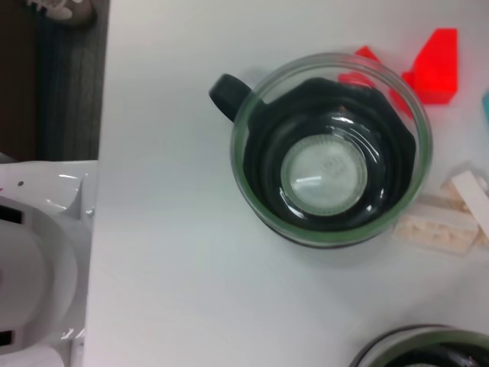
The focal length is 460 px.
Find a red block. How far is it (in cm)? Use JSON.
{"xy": [435, 68], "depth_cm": 21.2}
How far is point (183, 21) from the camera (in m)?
0.25
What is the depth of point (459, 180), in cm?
21.0
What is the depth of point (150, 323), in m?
0.21
